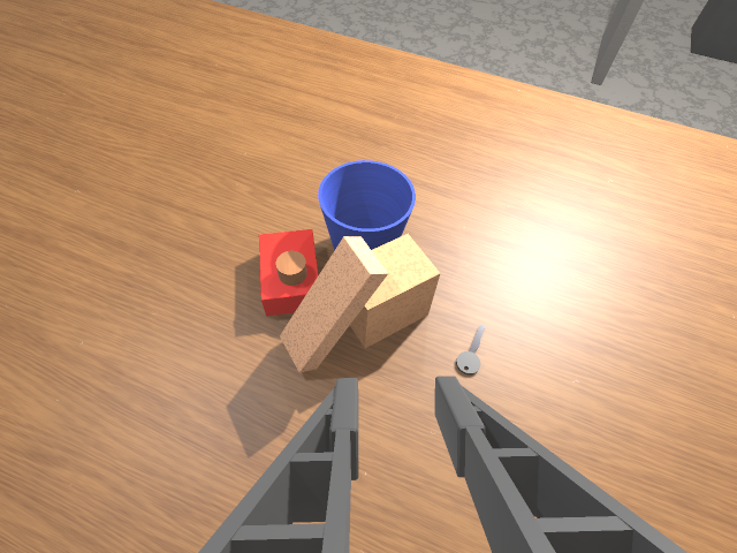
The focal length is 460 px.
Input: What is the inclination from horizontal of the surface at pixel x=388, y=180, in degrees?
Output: 80°
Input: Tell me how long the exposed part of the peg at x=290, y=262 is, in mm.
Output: 18 mm
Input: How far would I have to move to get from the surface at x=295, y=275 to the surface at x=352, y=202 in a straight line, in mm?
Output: 108 mm
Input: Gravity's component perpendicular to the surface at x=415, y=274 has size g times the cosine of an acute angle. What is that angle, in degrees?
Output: 0°
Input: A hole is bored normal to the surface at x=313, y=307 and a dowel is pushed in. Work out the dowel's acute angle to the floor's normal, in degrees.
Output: 56°
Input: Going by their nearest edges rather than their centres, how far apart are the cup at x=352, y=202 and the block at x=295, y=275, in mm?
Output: 16 mm
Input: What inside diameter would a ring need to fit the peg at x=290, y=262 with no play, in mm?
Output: 26 mm
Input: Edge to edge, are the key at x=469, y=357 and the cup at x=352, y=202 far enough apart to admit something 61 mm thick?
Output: yes
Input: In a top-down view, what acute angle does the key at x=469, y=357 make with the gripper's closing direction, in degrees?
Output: 53°
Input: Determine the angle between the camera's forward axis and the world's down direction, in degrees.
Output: 34°
